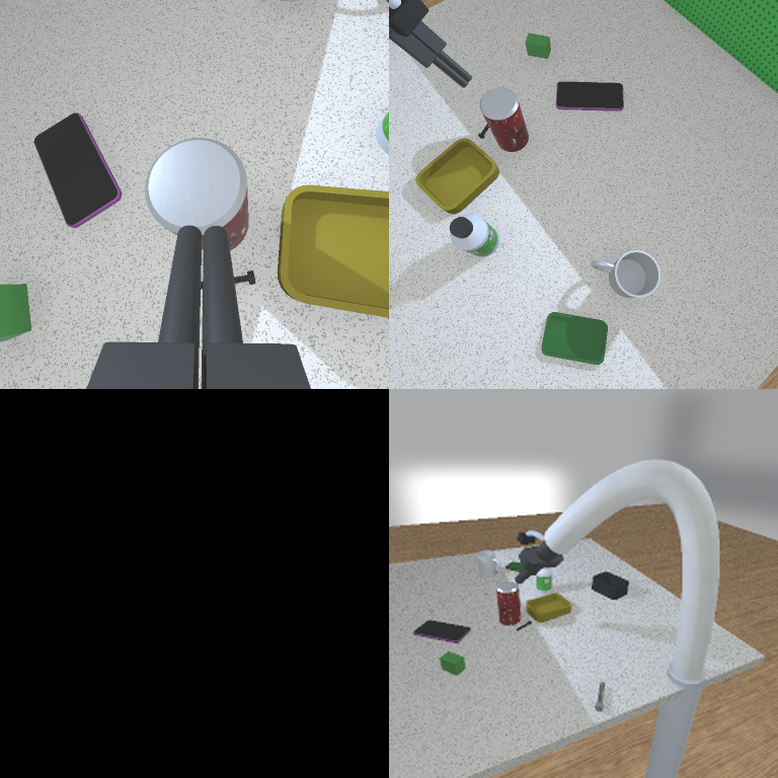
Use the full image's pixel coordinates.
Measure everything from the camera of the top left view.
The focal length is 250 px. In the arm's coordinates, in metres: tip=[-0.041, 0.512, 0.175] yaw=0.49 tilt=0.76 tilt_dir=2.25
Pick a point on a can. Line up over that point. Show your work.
Can: at (200, 188)
Where the gripper would land if lowered vertically: (229, 264)
Gap right in the image: about -0.008 m
Gap up in the image: about 0.038 m
Image right, in the arm's axes = (cos(yaw), sin(yaw)) = (cos(0.49), sin(0.49)) = (0.882, 0.471)
Image up, in the arm's axes = (-sin(yaw), cos(yaw)) = (-0.471, 0.882)
Move = gap right * image right + gap up * image up = -0.008 * (0.882, 0.471) + 0.038 * (-0.471, 0.882) = (-0.025, 0.030) m
Target = tip + move = (-0.041, 0.512) + (-0.025, 0.030) = (-0.066, 0.542) m
Length of the move = sqrt((-0.025)^2 + 0.030^2) = 0.039 m
Lined up already (within 0.02 m)? 0.039 >= 0.02, so no
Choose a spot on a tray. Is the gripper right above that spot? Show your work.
Tray: at (366, 253)
Where the gripper would land if lowered vertically: (229, 264)
Gap right in the image: about 0.128 m
Gap up in the image: about 0.010 m
Image right, in the arm's axes = (cos(yaw), sin(yaw)) = (cos(0.49), sin(0.49)) = (0.882, 0.471)
Image up, in the arm's axes = (-sin(yaw), cos(yaw)) = (-0.471, 0.882)
Move = gap right * image right + gap up * image up = 0.128 * (0.882, 0.471) + 0.010 * (-0.471, 0.882) = (0.108, 0.069) m
Target = tip + move = (-0.041, 0.512) + (0.108, 0.069) = (0.067, 0.581) m
Length of the move = sqrt(0.108^2 + 0.069^2) = 0.128 m
Lined up (within 0.02 m)? 0.128 >= 0.02, so no
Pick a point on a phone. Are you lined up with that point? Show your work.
Phone: at (76, 170)
Where the gripper would land if lowered vertically: (229, 264)
Gap right in the image: about -0.185 m
Gap up in the image: about 0.110 m
Image right, in the arm's axes = (cos(yaw), sin(yaw)) = (cos(0.49), sin(0.49)) = (0.882, 0.471)
Image up, in the arm's axes = (-sin(yaw), cos(yaw)) = (-0.471, 0.882)
Move = gap right * image right + gap up * image up = -0.185 * (0.882, 0.471) + 0.110 * (-0.471, 0.882) = (-0.215, 0.010) m
Target = tip + move = (-0.041, 0.512) + (-0.215, 0.010) = (-0.256, 0.522) m
Length of the move = sqrt((-0.215)^2 + 0.010^2) = 0.215 m
Lined up (within 0.02 m)? 0.215 >= 0.02, so no
